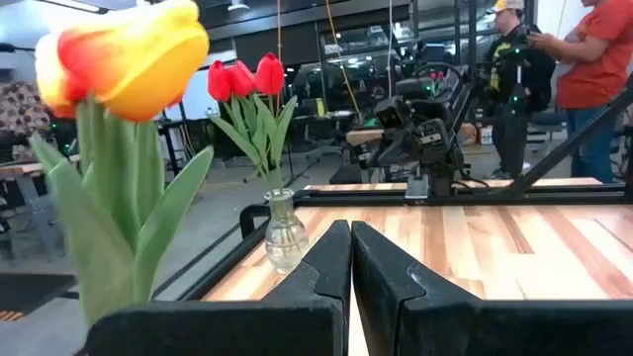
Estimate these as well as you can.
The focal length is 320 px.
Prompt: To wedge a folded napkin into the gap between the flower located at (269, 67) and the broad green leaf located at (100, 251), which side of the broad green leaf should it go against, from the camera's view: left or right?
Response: right

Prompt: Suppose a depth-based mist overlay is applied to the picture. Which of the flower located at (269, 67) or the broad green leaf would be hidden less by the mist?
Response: the broad green leaf

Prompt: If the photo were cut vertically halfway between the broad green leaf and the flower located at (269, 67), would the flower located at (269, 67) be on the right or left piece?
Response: right

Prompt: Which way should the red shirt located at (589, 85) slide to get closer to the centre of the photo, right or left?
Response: left

